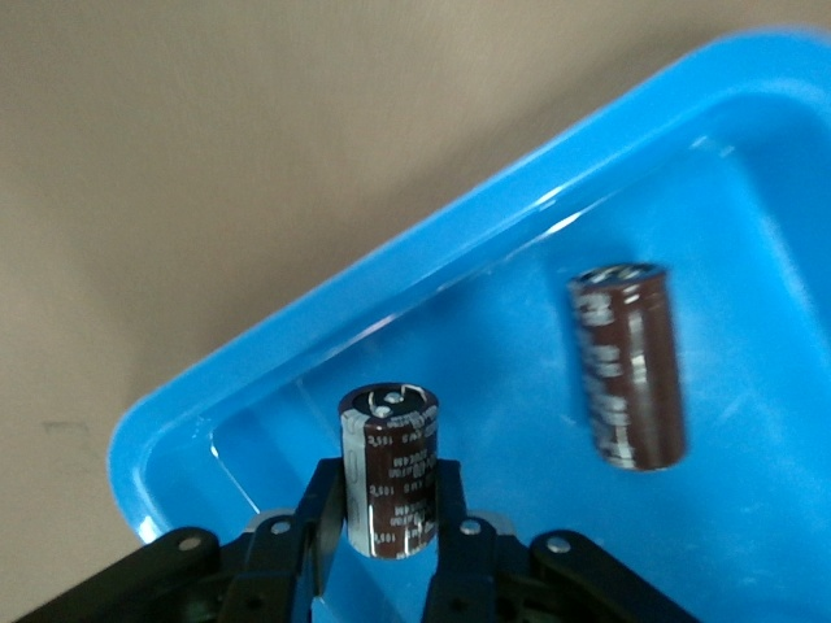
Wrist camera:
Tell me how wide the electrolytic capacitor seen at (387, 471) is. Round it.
3 centimetres
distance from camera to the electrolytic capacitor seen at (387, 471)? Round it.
14 centimetres
